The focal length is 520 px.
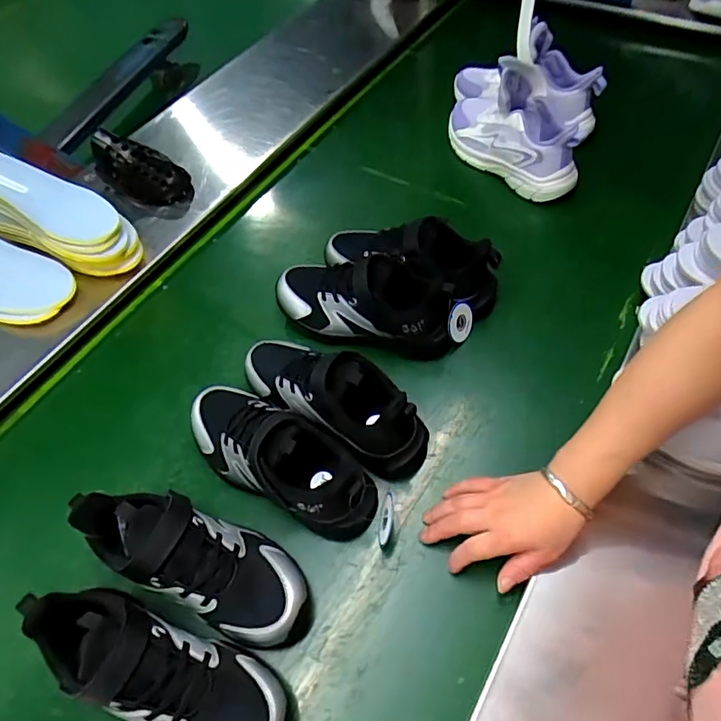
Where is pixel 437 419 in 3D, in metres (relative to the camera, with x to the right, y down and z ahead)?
(0.084, 0.064, 0.574)

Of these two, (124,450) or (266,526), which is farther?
(124,450)

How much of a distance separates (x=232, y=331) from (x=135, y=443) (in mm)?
182

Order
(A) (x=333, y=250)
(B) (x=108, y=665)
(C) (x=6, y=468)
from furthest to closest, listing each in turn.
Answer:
(A) (x=333, y=250) > (C) (x=6, y=468) > (B) (x=108, y=665)

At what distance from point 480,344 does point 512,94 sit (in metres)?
0.359

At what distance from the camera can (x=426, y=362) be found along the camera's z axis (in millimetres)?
617

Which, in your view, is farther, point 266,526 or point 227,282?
point 227,282

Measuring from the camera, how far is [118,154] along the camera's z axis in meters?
0.741

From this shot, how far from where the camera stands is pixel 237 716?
391 millimetres

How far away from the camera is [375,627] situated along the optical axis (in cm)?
45.3

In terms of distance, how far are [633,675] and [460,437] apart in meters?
0.286

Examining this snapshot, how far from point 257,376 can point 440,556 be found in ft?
0.844

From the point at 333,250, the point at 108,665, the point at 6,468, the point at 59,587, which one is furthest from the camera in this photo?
the point at 333,250

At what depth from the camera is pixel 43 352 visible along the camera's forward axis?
691 millimetres

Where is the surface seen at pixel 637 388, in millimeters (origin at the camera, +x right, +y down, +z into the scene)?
(206, 21, 391)

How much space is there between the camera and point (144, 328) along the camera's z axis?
0.669 meters

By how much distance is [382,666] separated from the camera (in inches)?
17.29

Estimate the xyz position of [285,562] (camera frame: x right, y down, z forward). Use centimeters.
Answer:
(-6.6, 18.0, 46.8)

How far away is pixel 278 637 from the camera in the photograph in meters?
0.427

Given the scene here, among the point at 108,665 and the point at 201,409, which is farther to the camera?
the point at 201,409

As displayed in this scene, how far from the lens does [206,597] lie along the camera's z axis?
0.424 m

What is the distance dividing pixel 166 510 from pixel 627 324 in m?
0.530

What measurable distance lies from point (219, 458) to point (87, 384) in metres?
0.214
